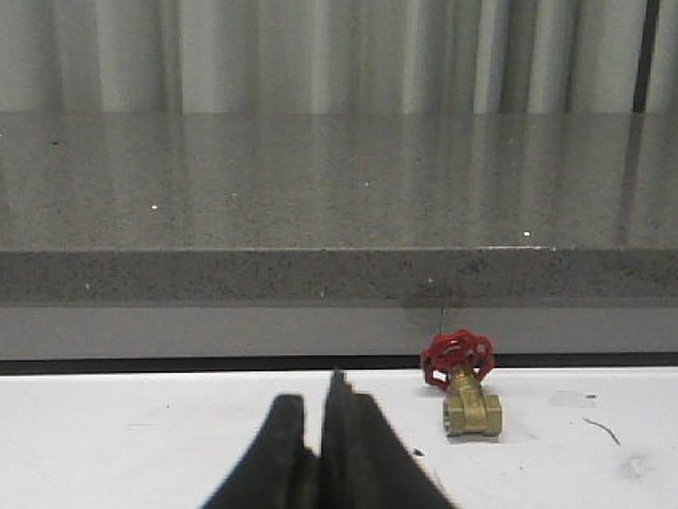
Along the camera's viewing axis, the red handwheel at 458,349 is 53.1 cm out.
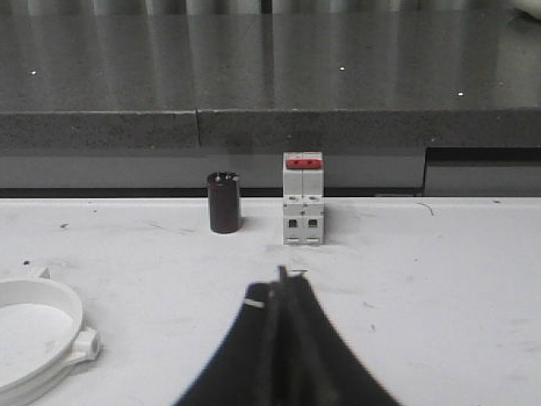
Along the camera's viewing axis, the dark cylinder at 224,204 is 51.8 cm out.
